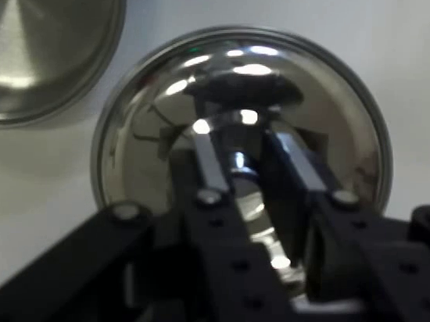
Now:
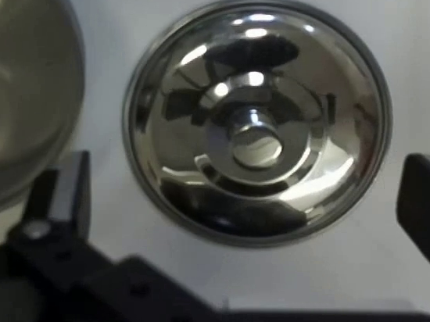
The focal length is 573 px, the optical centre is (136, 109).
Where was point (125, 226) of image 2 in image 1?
hidden
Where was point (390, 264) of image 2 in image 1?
hidden
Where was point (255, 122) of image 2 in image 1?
moved
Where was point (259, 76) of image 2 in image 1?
moved
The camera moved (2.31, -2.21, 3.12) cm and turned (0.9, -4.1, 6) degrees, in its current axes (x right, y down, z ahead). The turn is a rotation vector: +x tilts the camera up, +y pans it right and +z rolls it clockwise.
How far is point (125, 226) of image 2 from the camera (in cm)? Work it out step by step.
In image 1: hidden, so can't triangulate
Estimated depth: about 22.9 cm
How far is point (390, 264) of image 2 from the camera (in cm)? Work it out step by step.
In image 1: hidden, so can't triangulate
Estimated depth: about 21.9 cm
